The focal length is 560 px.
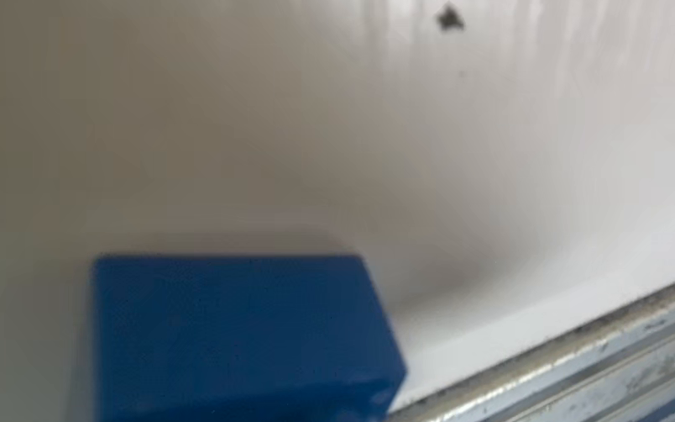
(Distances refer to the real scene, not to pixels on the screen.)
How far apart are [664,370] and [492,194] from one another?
0.366ft

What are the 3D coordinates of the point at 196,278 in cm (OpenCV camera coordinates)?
(-1.5, 0.7, 7.3)

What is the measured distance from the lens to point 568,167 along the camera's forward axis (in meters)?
0.083

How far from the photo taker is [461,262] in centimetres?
9.0

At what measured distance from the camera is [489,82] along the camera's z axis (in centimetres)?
6.8

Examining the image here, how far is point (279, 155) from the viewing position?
6.8cm

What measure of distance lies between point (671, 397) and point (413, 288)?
5.17 inches

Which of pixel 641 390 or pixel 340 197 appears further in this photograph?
pixel 641 390

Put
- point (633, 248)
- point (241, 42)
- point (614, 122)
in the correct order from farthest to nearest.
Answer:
point (633, 248) > point (614, 122) > point (241, 42)

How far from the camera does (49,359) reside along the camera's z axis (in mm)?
78

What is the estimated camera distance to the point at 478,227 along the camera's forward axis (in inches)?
3.38

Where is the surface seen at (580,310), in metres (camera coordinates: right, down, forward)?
(0.052, 0.021, 0.115)

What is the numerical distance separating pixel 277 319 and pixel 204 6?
3.4 cm

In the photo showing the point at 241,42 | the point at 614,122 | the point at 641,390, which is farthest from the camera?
the point at 641,390

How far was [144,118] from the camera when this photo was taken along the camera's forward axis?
0.201ft

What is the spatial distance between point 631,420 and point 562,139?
0.422ft

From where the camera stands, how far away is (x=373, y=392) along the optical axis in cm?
7.0

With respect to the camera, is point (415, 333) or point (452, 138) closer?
point (452, 138)

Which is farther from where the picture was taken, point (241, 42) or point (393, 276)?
point (393, 276)

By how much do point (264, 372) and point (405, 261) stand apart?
27 mm

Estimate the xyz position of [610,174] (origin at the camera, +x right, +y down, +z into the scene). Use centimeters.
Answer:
(4.6, -0.6, 8.7)

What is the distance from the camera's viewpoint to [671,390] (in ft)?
0.535

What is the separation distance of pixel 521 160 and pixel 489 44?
0.81 inches
